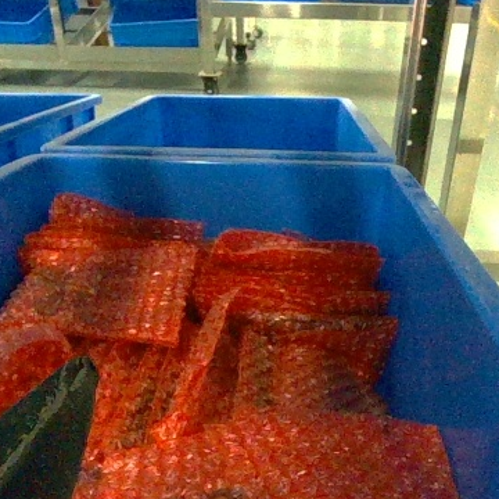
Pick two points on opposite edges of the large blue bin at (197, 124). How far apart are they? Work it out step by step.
True size ≈ 34.4 cm
Opposite edges: (94, 122), (377, 130)
Apparent size = √((377 - 94)² + (130 - 122)²) = 283 px
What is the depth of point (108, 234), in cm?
47.8
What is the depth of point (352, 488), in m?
0.23
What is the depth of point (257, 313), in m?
0.41
